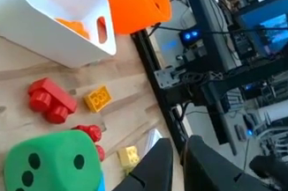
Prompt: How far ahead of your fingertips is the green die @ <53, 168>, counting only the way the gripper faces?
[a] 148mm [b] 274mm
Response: [a] 148mm

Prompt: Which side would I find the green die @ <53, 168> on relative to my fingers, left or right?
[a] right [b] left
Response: [b] left

